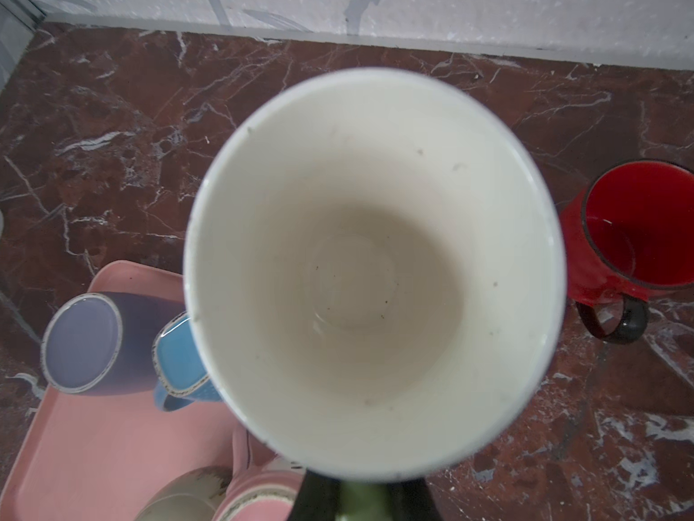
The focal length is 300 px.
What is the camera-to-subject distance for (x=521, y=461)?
0.247 m

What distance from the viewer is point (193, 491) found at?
0.226 metres

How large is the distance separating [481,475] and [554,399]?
0.285ft

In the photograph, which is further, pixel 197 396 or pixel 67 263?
pixel 67 263

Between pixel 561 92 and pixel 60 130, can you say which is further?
pixel 60 130

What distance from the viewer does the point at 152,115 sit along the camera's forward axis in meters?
0.428

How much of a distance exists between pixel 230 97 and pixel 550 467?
51.1cm

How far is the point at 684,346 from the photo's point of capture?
9.62 inches

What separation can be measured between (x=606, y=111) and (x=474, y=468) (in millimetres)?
355

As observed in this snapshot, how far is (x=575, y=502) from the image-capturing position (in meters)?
0.234

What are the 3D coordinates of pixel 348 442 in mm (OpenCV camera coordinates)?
(0, 37, 66)

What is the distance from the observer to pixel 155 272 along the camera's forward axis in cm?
35.2

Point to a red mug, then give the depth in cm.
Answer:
(654, 227), 23.9 cm

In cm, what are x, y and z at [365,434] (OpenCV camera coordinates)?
(0.4, 3.7, 6.9)

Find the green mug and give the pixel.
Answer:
[373,269]

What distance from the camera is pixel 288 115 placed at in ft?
0.217

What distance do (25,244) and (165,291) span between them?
9.00 inches

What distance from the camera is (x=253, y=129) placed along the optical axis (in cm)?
6.4

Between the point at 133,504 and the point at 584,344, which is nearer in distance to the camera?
the point at 584,344
